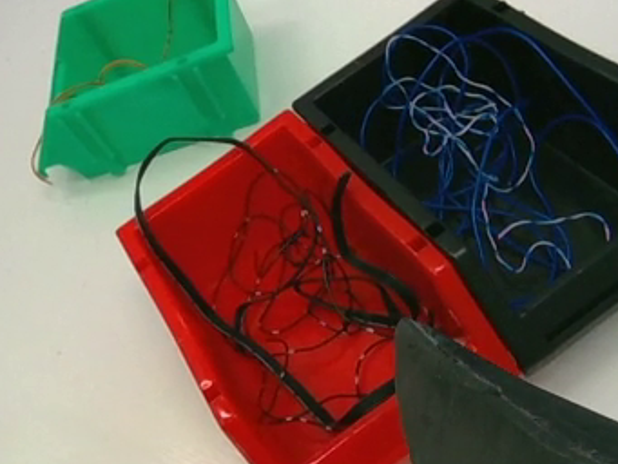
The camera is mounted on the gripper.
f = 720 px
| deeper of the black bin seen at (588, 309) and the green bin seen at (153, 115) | green bin |
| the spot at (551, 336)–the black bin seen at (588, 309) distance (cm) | 2 |
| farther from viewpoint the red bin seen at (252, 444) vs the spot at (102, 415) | spot at (102, 415) |
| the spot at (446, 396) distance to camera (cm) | 12 |
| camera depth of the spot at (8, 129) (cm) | 62 |
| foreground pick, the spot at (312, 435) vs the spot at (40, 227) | spot at (312, 435) |
